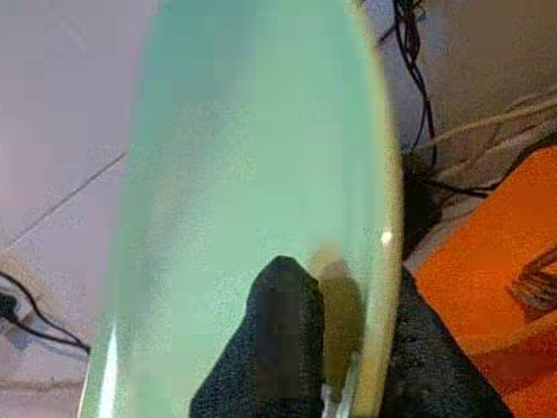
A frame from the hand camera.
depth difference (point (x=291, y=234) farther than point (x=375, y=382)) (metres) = 0.061
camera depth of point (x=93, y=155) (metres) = 0.725
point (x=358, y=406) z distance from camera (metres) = 0.065
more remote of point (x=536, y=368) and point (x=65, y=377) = point (x=65, y=377)
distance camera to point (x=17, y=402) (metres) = 0.621
